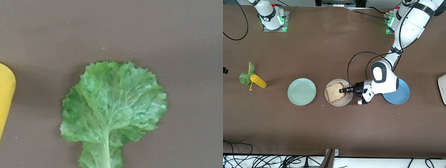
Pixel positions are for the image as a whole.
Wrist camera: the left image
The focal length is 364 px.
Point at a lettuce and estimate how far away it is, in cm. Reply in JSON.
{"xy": [112, 113], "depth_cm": 40.7}
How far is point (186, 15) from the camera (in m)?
0.381
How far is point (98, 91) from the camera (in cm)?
39.3
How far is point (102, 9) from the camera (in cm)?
37.5
